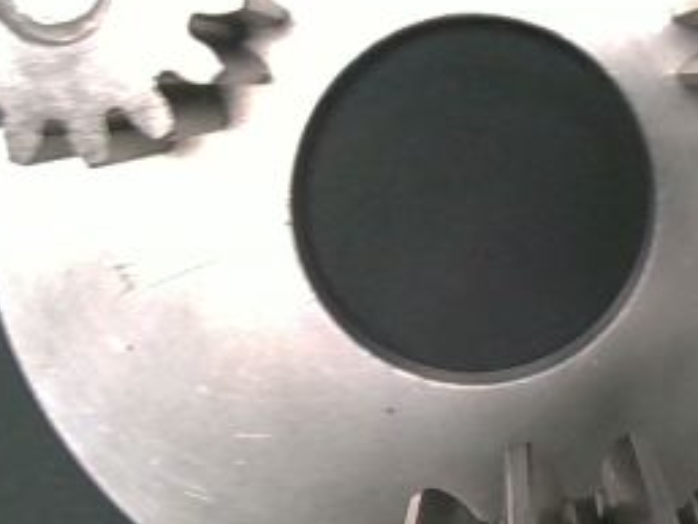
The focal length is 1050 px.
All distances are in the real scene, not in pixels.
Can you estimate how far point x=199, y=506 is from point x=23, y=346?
Approx. 3.4 cm
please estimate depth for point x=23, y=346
Approx. 15.4 cm
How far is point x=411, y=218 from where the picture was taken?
Approx. 15.0 cm
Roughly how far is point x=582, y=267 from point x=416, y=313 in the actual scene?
Approx. 2.5 cm
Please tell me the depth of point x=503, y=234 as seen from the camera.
Approx. 14.8 cm
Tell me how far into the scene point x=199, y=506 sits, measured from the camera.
Approx. 15.5 cm
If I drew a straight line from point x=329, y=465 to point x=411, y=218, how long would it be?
Approx. 3.8 cm
